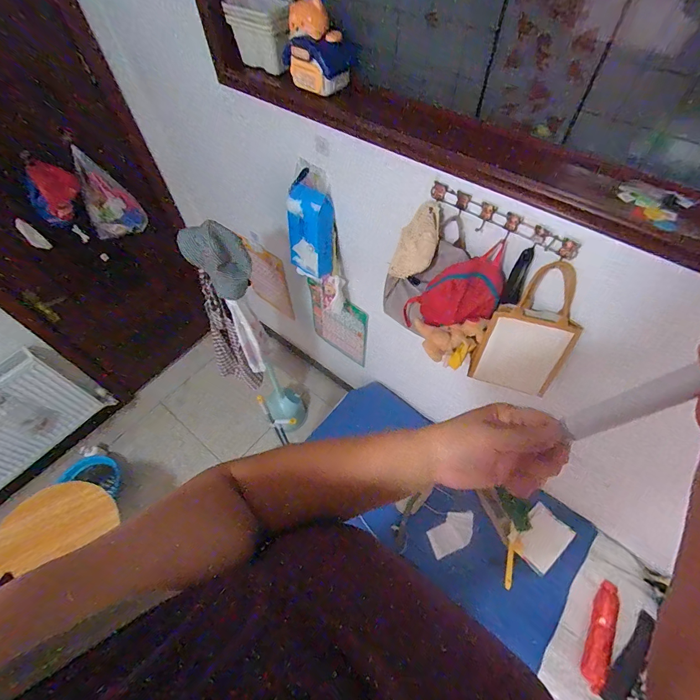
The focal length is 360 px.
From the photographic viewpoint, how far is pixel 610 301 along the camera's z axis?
956 mm

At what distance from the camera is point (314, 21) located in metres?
1.069

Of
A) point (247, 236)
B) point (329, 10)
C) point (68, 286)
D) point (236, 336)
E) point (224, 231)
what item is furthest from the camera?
point (247, 236)

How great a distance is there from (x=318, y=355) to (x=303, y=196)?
4.243 ft

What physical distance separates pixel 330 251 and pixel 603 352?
106.1 cm

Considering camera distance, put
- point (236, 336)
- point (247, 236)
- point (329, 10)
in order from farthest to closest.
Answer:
point (247, 236) > point (236, 336) > point (329, 10)

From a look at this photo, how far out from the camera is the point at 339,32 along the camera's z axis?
3.407 ft

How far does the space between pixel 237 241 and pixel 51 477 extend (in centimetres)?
199.7

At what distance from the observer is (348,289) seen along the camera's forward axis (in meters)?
1.847

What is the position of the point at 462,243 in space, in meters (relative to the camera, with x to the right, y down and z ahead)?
(0.343, -0.325, 1.106)

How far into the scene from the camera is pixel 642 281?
890 millimetres

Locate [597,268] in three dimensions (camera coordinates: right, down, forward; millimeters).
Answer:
(636, -209, 931)

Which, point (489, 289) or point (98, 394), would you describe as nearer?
point (489, 289)

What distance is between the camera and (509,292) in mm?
1080

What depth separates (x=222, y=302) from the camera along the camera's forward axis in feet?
4.868

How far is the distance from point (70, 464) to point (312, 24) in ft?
8.310

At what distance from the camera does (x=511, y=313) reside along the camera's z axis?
1.107m

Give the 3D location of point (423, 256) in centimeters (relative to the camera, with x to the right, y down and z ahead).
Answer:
(23.7, -30.3, 117.2)

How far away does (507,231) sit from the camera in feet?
3.292

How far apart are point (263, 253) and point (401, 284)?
41.03 inches

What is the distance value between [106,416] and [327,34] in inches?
90.98

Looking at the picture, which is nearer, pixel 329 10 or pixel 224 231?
pixel 329 10

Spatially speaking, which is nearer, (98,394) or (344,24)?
(344,24)
